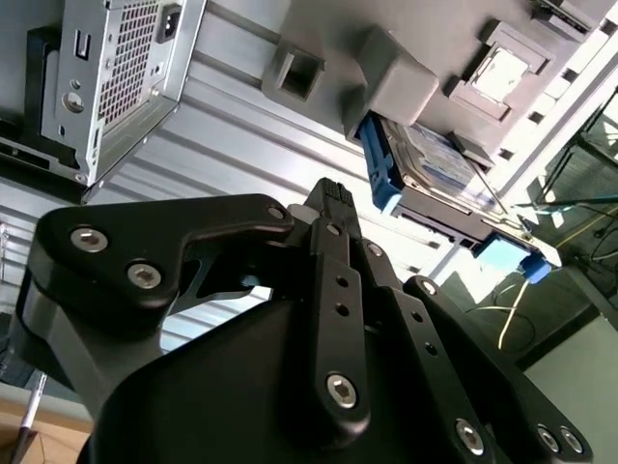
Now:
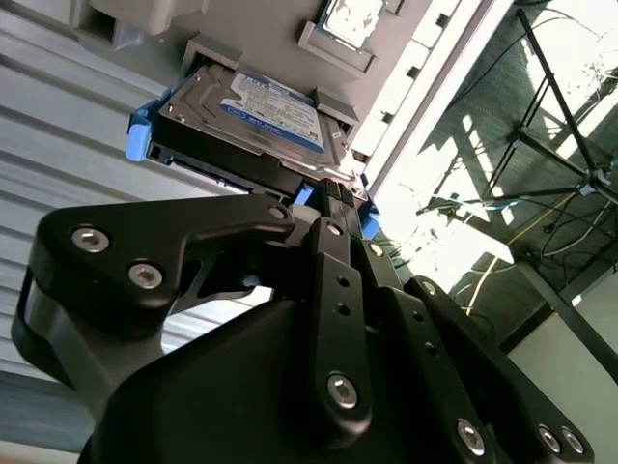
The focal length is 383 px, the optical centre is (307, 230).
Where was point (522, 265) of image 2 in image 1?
[570, 268]
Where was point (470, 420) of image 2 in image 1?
on the gripper
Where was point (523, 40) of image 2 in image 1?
hidden
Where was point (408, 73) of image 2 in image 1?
[531, 118]
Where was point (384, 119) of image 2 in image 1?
[503, 155]
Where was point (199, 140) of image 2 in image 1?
[427, 202]
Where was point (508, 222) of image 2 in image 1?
[558, 226]
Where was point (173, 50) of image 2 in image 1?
[338, 98]
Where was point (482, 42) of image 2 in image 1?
[604, 94]
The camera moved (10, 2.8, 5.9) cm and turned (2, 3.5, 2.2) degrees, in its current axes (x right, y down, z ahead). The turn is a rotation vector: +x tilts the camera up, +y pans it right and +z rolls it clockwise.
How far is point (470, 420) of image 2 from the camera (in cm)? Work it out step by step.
In image 1: it moves with the camera, so can't triangulate
Estimated depth ≈ 6.9 cm
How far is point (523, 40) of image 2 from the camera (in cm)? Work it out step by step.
In image 1: hidden, so can't triangulate
Estimated depth ≈ 106.3 cm
